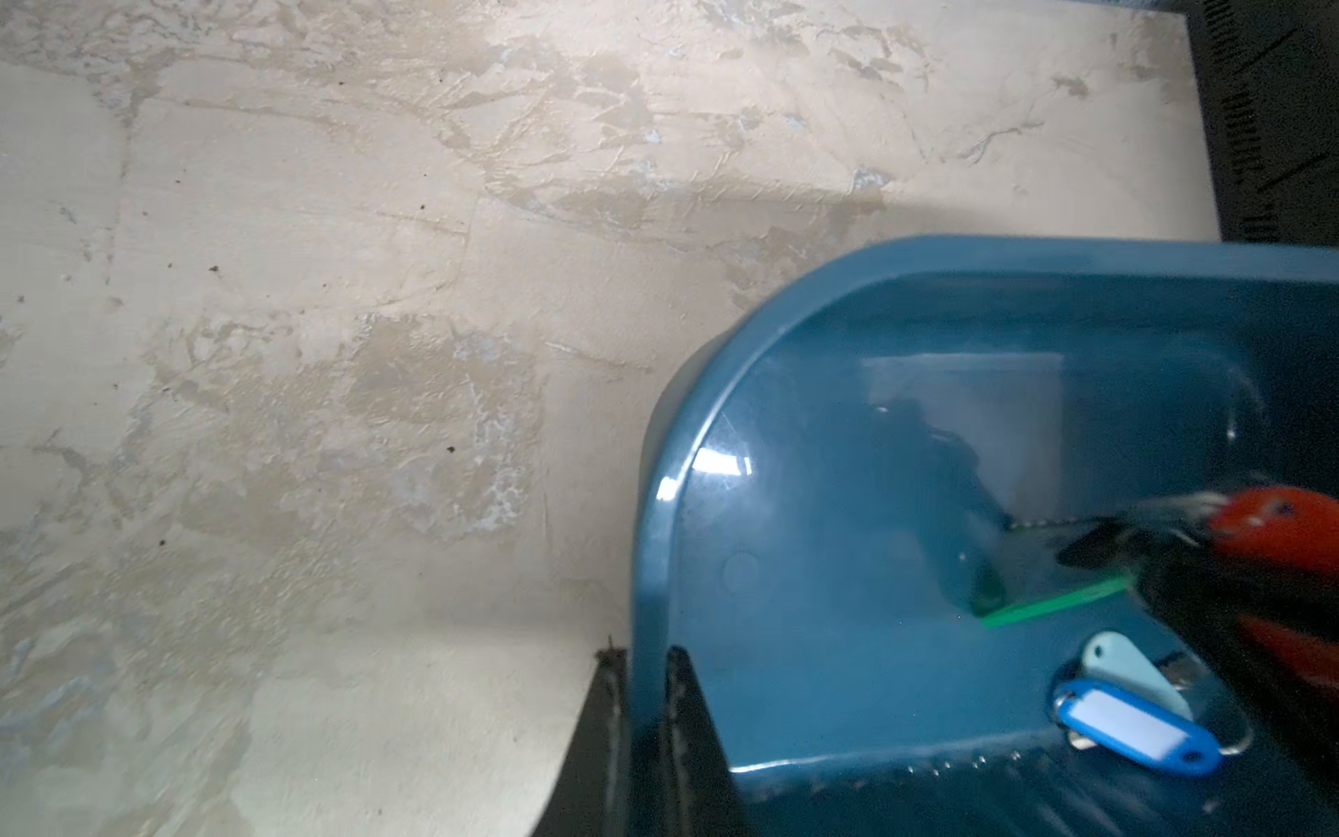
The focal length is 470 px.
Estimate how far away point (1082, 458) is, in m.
0.16
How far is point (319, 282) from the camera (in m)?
0.18
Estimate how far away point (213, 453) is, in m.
0.16
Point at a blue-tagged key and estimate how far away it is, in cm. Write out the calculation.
Location: (1099, 710)
Endpoints: (1124, 755), (1149, 702)
Span in the image = √((1149 - 1124)² + (755 - 702)²) = 59 px
True span ≈ 1.9 cm
Depth = focal length × true span / span in the image = 470 × 1.9 / 59 = 15.1 cm
